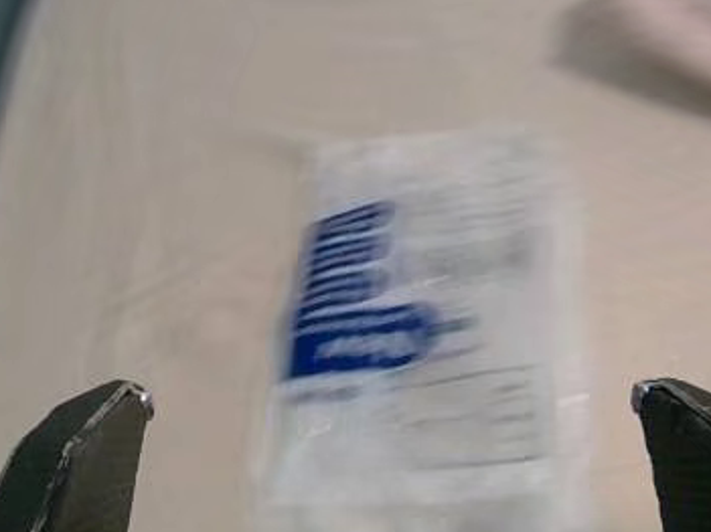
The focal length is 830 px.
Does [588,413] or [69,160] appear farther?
[69,160]

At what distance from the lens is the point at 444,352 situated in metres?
0.450

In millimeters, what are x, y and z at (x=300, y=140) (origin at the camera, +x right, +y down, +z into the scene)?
(-40, -90, 610)

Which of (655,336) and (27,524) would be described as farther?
(655,336)

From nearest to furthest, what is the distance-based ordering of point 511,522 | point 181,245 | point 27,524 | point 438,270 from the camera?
point 27,524 → point 511,522 → point 438,270 → point 181,245

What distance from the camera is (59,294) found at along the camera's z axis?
581 mm

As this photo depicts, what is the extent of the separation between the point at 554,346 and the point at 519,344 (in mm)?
18

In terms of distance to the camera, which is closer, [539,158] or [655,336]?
[655,336]

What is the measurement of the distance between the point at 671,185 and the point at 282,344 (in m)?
0.249

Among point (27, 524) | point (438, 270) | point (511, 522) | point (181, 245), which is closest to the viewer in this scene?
point (27, 524)

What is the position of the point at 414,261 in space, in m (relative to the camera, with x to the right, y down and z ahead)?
(0.035, -0.001, 0.495)

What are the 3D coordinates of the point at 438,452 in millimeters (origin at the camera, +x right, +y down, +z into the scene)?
(42, 96, 418)

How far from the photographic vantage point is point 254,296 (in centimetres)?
53.3

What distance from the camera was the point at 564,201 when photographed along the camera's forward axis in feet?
1.654

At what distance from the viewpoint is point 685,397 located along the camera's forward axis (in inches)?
4.10

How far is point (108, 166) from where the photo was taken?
652mm

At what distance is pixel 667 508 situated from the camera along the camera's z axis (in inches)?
4.09

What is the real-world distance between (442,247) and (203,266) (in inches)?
6.67

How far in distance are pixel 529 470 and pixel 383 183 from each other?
0.748 ft

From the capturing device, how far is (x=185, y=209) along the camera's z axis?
602mm

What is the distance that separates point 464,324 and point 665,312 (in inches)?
4.18

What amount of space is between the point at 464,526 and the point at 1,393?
0.326m

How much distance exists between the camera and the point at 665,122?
0.523 metres
